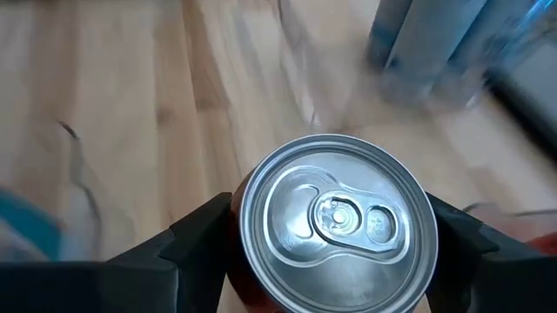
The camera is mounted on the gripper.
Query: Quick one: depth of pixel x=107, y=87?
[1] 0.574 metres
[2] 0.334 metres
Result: 2
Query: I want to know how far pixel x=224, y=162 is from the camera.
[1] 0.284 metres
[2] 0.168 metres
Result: 1
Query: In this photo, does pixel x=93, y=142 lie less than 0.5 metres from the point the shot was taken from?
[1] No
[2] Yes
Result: 2
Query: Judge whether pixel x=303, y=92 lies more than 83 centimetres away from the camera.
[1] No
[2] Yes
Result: 1
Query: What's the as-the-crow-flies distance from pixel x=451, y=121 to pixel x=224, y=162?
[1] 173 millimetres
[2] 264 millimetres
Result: 2
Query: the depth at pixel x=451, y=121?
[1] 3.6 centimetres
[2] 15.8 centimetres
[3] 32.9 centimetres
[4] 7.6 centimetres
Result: 3
